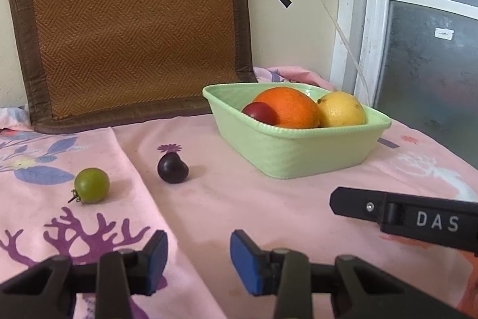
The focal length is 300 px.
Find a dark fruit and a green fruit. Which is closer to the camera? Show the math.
Dark fruit: pixel (172, 171), depth ≈ 24.7 cm
Green fruit: pixel (92, 182), depth ≈ 21.5 cm
Compare the depths: 21.5 < 24.7
Closer: green fruit
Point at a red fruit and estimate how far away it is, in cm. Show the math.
Pixel: (260, 111)
Opposite edges: (246, 105), (277, 119)
Apparent size = √((277 − 246)² + (119 − 105)²) = 34 px
True size ≈ 3.2 cm
Distance from the camera = focal length × true size / apparent size = 300 × 3.2 / 34 = 28.2 cm
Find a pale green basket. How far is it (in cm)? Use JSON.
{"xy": [282, 153], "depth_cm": 24.3}
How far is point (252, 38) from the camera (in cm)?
53.3
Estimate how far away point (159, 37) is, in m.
0.44
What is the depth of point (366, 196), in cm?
14.8
